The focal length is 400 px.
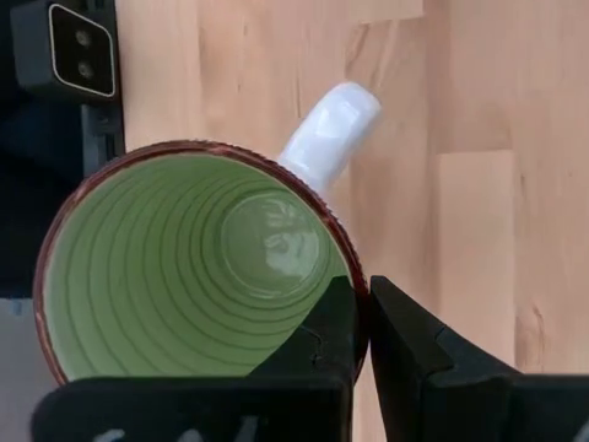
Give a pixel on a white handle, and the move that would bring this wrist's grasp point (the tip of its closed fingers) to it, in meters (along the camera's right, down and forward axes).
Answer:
[329, 129], offset (-0.008, -0.048, 0.015)

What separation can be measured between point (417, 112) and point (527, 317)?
0.13 meters

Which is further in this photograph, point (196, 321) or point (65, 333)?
point (196, 321)

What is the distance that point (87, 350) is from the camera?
0.12 metres

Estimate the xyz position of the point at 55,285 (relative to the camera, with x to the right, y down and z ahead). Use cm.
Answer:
(-6.5, 1.8, 11.4)

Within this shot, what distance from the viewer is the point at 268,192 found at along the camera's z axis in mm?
151

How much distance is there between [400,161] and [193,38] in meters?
0.15

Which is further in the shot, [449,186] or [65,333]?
[449,186]

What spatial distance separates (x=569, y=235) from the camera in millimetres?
210

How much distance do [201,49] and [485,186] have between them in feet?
0.64

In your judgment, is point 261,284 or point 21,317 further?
point 21,317

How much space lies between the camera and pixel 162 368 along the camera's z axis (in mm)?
127

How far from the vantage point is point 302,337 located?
7.0cm

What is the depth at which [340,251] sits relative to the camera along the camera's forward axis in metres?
0.10

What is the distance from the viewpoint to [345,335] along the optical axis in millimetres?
70

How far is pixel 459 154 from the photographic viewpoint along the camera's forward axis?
0.730ft

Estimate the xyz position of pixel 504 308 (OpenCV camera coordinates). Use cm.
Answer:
(12.2, 5.1, 22.0)

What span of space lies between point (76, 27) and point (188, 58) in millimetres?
62
